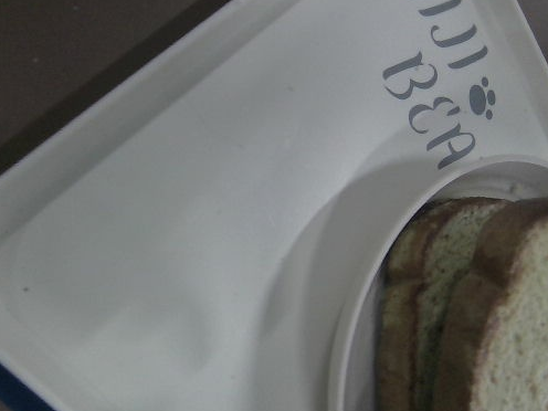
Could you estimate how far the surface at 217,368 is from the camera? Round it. 19 centimetres.
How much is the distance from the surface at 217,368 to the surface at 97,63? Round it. 11 centimetres.
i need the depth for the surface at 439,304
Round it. 21 centimetres.
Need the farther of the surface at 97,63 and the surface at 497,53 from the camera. The surface at 497,53.
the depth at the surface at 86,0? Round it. 16 centimetres.
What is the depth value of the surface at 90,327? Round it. 16 centimetres.
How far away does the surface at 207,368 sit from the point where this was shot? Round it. 18 centimetres.
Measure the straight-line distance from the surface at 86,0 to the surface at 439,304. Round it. 17 centimetres.
